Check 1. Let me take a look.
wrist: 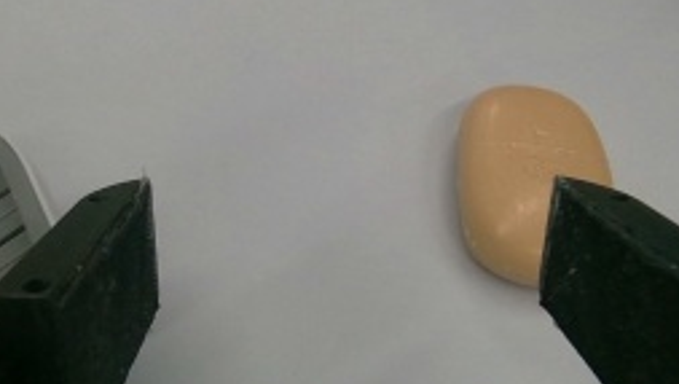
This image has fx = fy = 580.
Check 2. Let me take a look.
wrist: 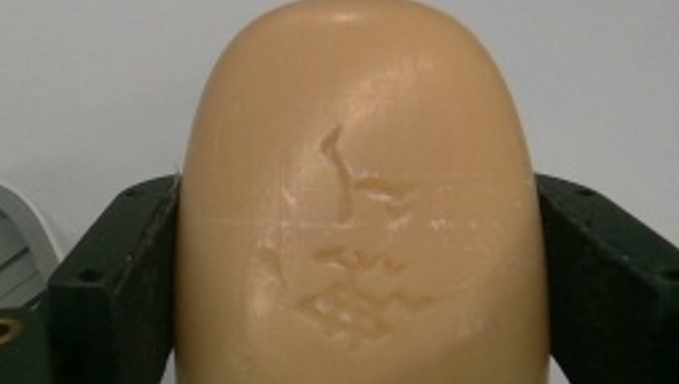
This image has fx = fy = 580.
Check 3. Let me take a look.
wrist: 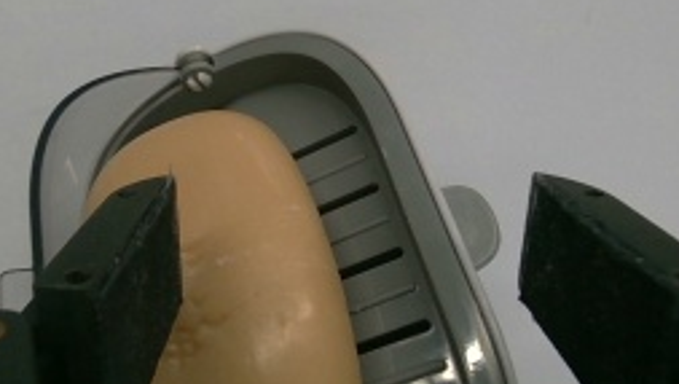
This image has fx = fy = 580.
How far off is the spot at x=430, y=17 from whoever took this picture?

About 22.9 cm from the camera.

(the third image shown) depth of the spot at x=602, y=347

Roughly 7.7 cm.

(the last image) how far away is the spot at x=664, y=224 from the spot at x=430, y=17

My estimate is 10.9 cm.

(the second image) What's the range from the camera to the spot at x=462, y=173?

The camera is 7.7 cm from the spot at x=462, y=173.

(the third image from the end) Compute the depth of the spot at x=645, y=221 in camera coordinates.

Depth: 8.7 cm.

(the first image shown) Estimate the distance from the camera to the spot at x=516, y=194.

It's about 21.4 cm away.

